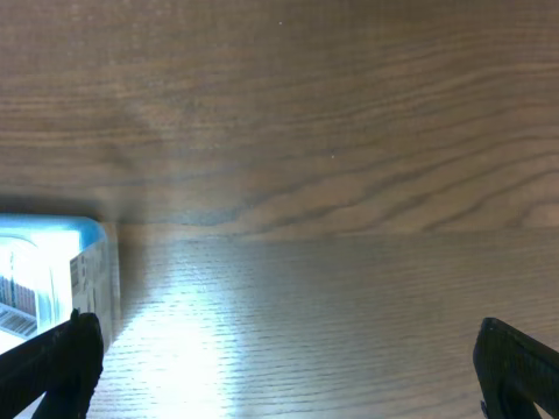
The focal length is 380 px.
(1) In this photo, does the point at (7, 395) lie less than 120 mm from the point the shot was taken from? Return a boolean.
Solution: true
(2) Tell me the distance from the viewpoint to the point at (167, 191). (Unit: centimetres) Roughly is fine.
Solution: Around 28 cm.
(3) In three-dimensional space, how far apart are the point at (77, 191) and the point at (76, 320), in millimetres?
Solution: approx 222 mm
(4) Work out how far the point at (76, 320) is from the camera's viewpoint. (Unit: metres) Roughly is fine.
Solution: Approximately 0.09 m.
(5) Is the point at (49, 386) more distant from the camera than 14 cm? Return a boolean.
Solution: false
